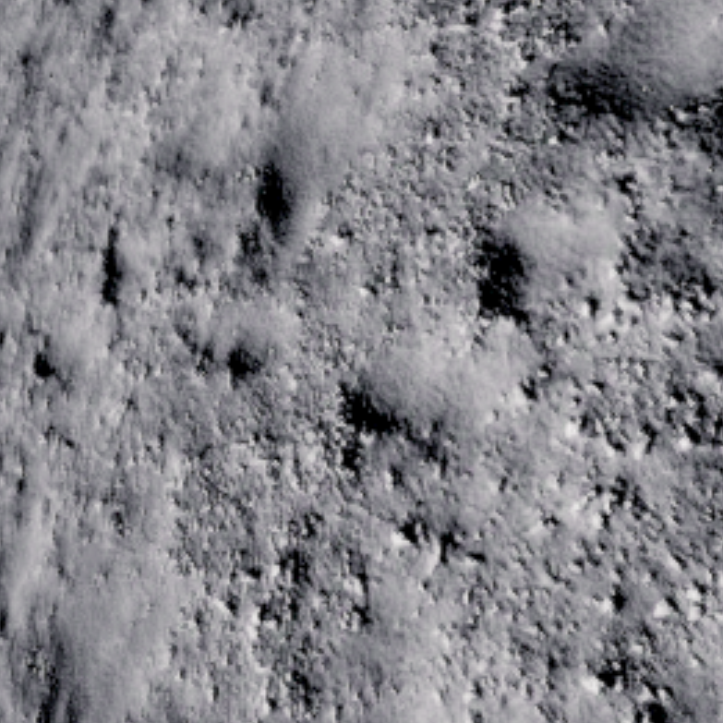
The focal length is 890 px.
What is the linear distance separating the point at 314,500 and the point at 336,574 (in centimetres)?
54

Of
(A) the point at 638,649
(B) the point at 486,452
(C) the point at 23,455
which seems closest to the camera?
(A) the point at 638,649

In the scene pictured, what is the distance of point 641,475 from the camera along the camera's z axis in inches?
159

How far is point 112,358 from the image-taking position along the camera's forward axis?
290 inches

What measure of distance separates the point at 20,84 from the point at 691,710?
1120cm

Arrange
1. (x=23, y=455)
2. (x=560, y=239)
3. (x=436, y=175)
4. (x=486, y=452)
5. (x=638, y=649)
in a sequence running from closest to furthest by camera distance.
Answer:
(x=638, y=649) → (x=486, y=452) → (x=560, y=239) → (x=436, y=175) → (x=23, y=455)

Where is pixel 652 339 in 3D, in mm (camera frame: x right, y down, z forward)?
(1340, -61, 4361)

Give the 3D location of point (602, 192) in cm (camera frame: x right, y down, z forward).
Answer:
(123, -83, 498)

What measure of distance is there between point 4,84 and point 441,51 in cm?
800

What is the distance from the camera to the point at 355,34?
23.6ft

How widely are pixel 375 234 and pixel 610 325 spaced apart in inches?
76.1

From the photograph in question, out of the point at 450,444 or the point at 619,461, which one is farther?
the point at 450,444

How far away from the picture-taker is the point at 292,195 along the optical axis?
677cm

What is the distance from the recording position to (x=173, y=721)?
5.01 metres

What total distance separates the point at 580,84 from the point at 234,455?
3.00m

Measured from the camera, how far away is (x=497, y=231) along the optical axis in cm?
531

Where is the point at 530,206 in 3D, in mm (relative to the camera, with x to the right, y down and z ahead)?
(912, -808, 5250)

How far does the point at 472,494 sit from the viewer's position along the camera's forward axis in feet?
14.9

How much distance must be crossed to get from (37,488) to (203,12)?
492 cm

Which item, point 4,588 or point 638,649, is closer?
point 638,649

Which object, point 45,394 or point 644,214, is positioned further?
point 45,394

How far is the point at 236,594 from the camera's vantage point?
5.20 metres

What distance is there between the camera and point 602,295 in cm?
466
